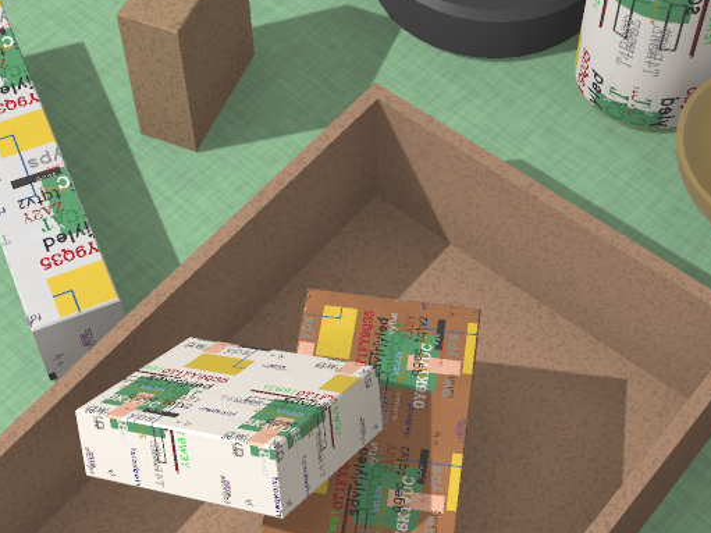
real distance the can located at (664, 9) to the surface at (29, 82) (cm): 29.7
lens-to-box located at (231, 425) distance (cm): 49.3
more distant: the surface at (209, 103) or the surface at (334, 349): surface at (209, 103)
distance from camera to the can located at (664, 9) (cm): 64.0
